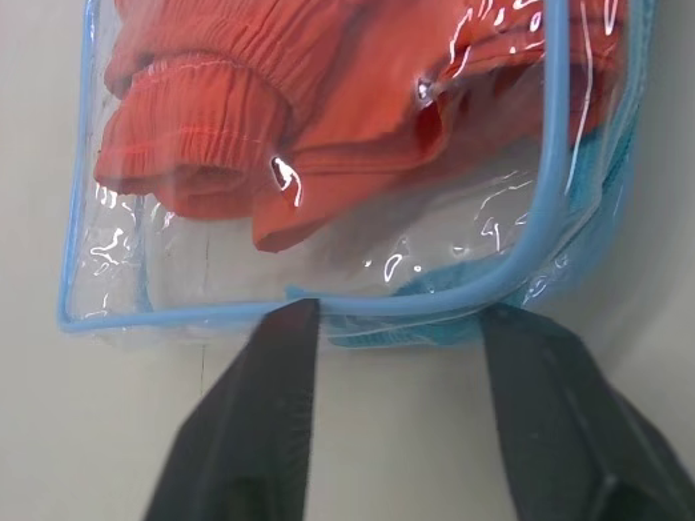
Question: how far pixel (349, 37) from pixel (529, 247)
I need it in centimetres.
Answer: My estimate is 6.0 centimetres.

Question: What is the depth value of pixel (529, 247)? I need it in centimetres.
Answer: 8.5 centimetres, roughly.

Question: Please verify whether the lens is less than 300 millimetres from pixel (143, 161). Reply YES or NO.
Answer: YES

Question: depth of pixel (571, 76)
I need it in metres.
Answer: It's roughly 0.080 metres from the lens.

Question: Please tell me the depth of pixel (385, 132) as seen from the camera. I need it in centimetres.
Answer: Somewhere near 10.9 centimetres.

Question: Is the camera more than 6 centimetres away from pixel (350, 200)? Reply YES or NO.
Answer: YES

